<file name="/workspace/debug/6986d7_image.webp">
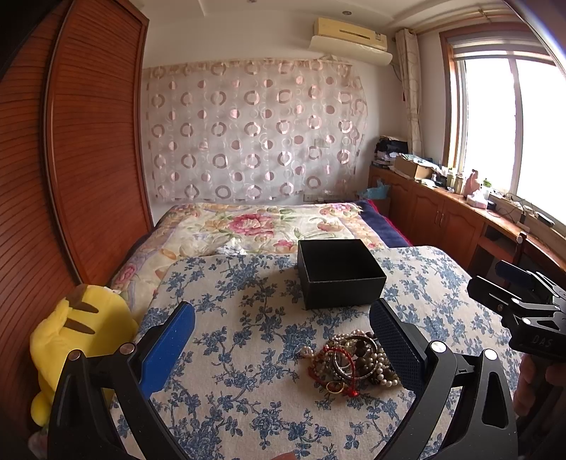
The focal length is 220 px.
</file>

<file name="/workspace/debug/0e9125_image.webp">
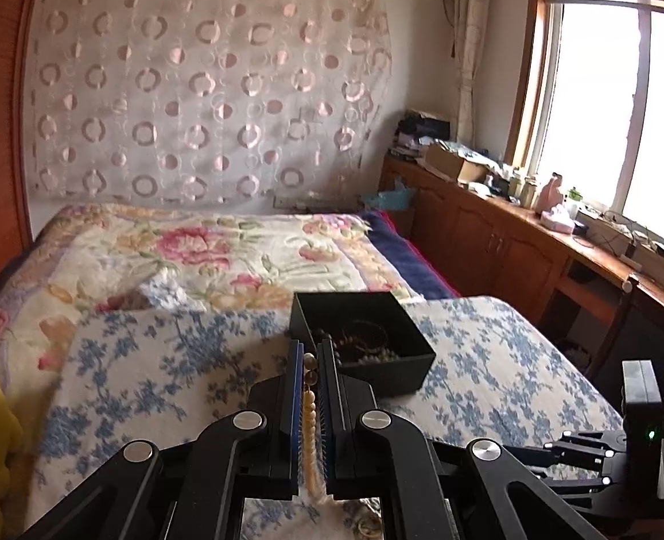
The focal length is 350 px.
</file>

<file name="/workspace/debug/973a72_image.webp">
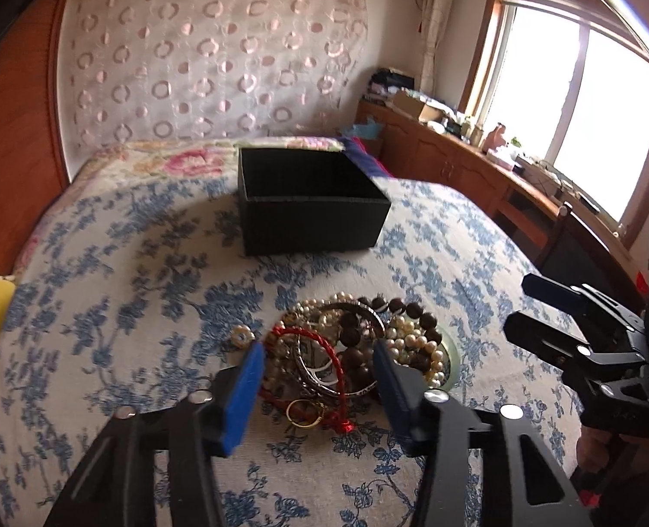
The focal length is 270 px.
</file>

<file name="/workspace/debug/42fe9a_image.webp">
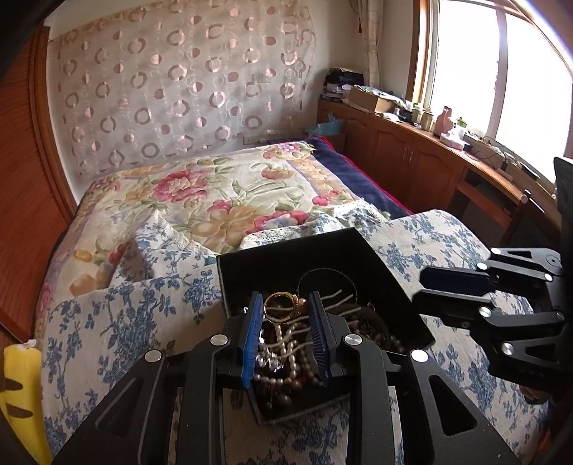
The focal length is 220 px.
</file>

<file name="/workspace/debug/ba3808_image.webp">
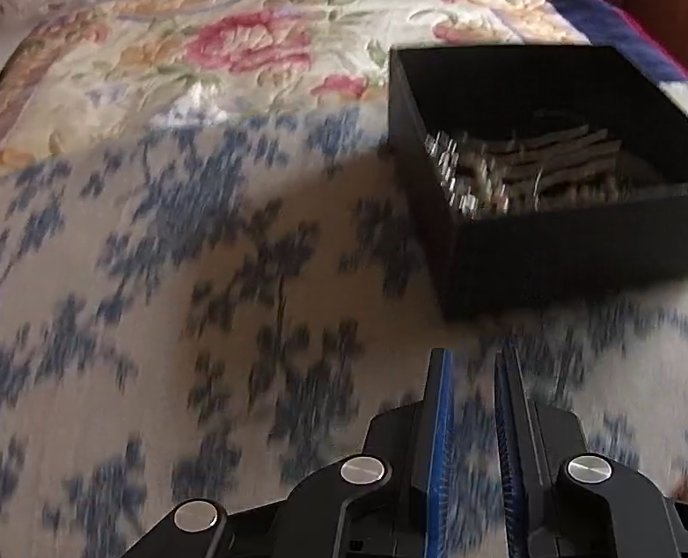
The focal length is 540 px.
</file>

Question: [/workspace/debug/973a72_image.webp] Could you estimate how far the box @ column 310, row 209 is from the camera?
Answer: Depth: 0.7 ft.

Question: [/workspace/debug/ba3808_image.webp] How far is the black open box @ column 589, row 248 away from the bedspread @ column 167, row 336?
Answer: Straight line: 0.6 ft.

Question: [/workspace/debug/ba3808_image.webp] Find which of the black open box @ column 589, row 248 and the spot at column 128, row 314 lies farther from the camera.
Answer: It would be the spot at column 128, row 314.

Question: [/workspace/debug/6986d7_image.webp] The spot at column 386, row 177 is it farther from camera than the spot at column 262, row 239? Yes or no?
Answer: yes

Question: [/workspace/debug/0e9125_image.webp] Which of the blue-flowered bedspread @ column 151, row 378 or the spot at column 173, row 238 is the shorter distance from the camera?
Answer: The blue-flowered bedspread @ column 151, row 378 is the nearer one.

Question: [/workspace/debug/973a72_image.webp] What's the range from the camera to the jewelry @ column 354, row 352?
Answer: 0.5 ft or so.

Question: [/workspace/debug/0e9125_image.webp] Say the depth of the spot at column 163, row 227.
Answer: About 4.1 ft.

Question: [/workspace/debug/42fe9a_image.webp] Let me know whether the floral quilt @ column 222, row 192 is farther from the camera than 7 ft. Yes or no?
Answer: no

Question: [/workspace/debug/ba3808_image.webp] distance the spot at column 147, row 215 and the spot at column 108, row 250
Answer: Approximately 0.1 ft.

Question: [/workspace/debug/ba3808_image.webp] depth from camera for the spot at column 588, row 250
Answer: It's 0.6 ft away.

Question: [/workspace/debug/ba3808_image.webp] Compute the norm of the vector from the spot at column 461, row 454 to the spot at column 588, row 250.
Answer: The distance is about 0.3 ft.

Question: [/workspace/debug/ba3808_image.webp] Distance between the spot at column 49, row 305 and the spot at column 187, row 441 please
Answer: Just about 0.3 ft.

